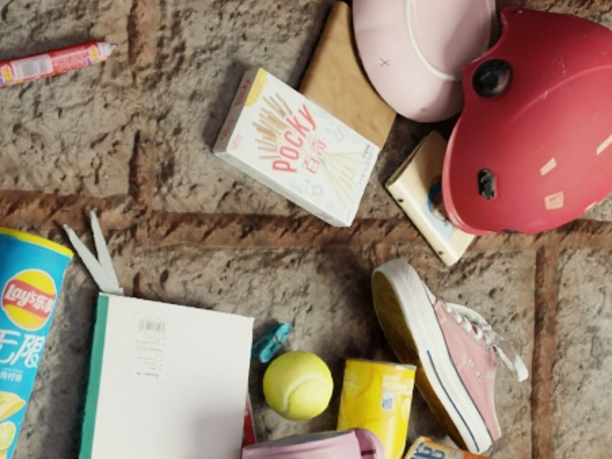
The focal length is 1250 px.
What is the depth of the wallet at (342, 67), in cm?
119.4
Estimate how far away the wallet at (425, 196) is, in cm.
126.0
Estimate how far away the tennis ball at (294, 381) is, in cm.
116.3
